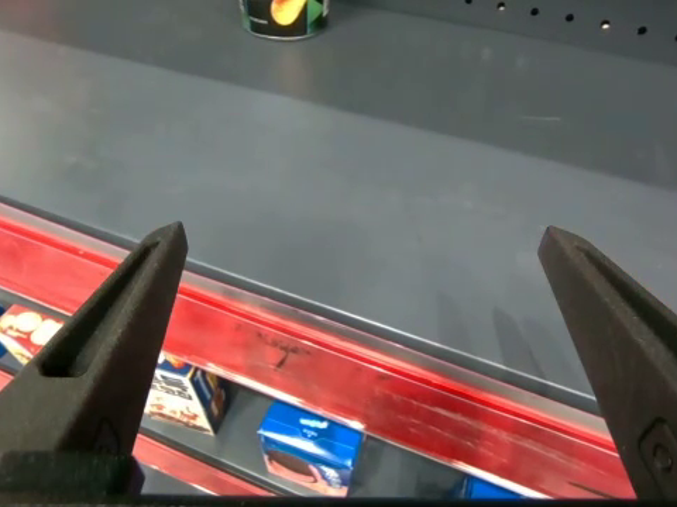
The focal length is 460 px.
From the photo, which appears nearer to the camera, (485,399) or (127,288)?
(127,288)

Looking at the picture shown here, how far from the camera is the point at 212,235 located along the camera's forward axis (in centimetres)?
22.5

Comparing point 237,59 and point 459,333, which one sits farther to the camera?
point 237,59

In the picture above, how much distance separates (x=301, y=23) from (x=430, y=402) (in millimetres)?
301

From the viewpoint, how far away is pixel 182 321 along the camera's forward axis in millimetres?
212

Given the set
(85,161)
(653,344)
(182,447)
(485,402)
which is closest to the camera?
(653,344)

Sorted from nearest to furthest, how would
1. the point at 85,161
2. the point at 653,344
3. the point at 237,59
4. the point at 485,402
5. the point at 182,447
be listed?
the point at 653,344
the point at 485,402
the point at 85,161
the point at 237,59
the point at 182,447

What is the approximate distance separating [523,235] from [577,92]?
157 mm

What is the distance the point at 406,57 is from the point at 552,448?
0.906 ft

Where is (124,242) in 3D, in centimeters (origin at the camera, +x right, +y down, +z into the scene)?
(-10.4, -0.5, 22.0)

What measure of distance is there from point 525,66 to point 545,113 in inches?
2.33

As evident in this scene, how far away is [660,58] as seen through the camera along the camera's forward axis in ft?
1.18

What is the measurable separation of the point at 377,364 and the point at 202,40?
0.28 meters

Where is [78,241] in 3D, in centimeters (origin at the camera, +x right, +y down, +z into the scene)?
(-12.7, -0.6, 22.0)

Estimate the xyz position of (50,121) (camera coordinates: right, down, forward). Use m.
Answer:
(-0.174, -0.080, 0.270)

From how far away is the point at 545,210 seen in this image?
0.25m

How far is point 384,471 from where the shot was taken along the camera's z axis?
548 millimetres

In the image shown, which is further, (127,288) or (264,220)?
(264,220)

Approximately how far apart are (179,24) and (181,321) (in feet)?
0.85

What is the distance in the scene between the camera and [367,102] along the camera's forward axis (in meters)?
0.30

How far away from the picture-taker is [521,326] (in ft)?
0.67

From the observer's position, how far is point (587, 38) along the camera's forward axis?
0.37 metres

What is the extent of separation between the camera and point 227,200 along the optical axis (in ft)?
0.78
